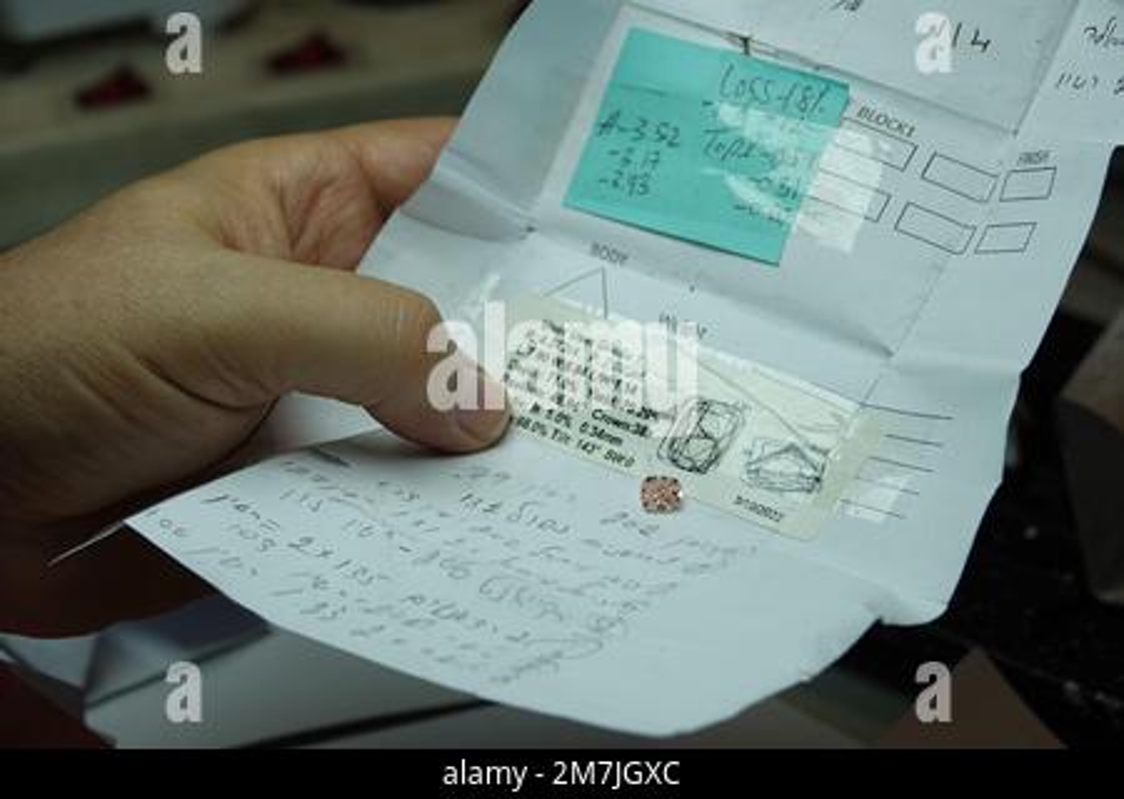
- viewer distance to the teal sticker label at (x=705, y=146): 40.0 cm
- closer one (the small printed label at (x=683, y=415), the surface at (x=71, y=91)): The small printed label at (x=683, y=415)
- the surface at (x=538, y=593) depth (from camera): 34.8 cm
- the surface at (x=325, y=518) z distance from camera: 36.3 cm
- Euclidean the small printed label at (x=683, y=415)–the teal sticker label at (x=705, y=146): 5.7 cm
